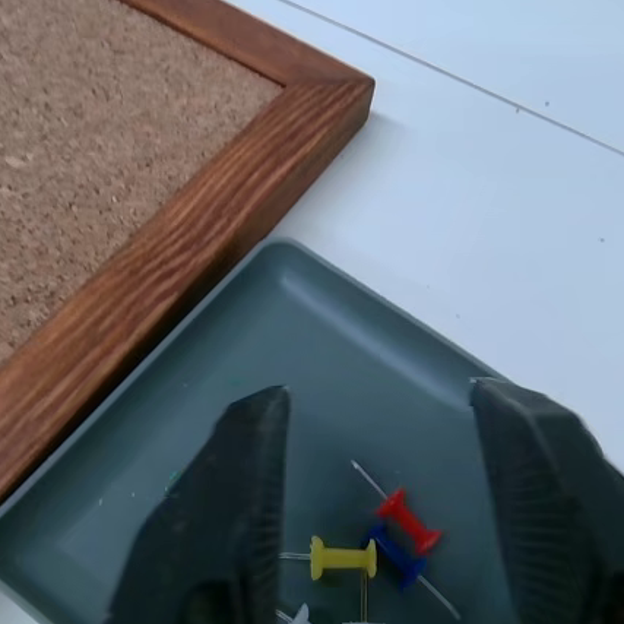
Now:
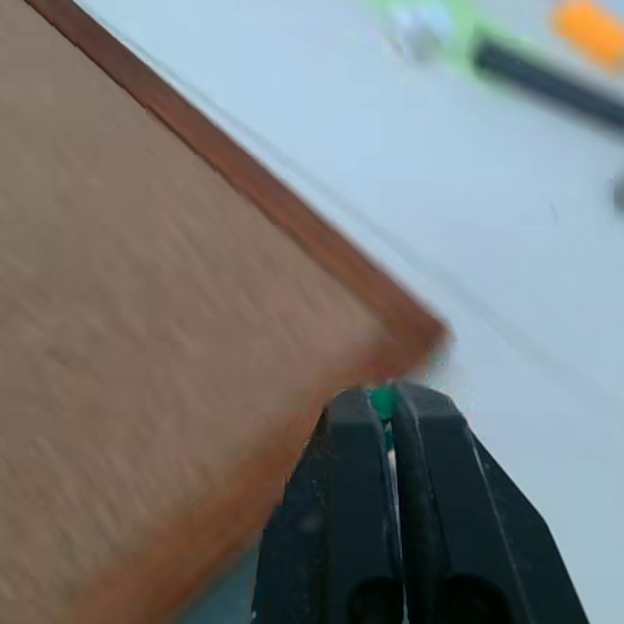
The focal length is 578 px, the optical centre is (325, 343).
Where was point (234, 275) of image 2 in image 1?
[70, 72]
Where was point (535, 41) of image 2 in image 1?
out of view
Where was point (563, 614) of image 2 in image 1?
on the gripper
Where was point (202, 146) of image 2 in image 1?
out of view
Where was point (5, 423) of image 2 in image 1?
out of view
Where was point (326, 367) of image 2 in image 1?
[207, 158]
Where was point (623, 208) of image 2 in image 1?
out of view
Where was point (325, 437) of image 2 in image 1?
on the gripper
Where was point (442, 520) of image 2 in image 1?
on the gripper
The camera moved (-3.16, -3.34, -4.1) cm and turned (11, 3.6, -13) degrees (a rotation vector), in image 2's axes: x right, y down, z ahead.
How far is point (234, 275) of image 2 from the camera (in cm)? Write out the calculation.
In image 1: (70, 72)
Lens distortion: small
Corrected for the turn = (70, 72) rotated by (-11, -3.6, 13) degrees = (100, 141)
Shift in x = 100 − 234 = -134 px
Pixels from centre = 100 − 325 = -225 px
Depth = (focal length × move right − pixels from centre × move ahead) ÷ shift = (578 × (-3.16) − (-225) × (-4.1)) ÷ (-134) = (-1826.48 − 922.5) ÷ (-134) = -2748.98 ÷ (-134) = 20.5 cm
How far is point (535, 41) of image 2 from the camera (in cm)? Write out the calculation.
In image 1: out of view, so can't triangulate
Depth by eye ≈ 43.1 cm
